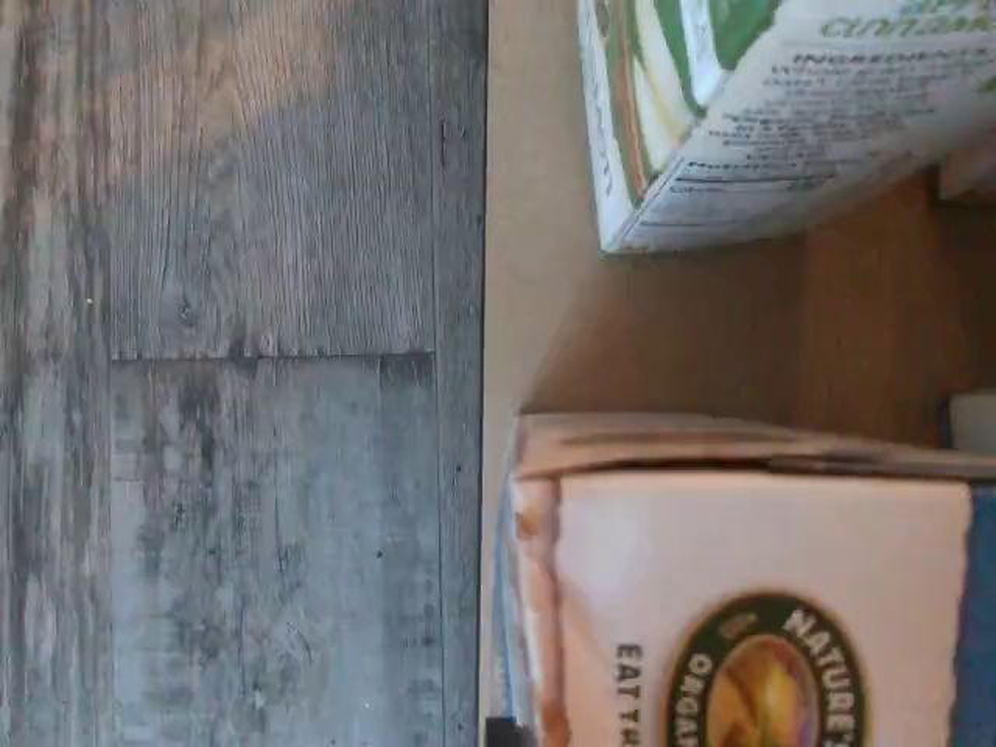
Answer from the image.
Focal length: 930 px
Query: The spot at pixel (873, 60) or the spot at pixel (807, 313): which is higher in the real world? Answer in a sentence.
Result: It's the spot at pixel (873, 60).
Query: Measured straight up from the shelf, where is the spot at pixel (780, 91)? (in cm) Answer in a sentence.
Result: It's 16.4 cm up.
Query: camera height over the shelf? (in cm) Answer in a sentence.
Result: The camera is at 29.8 cm.
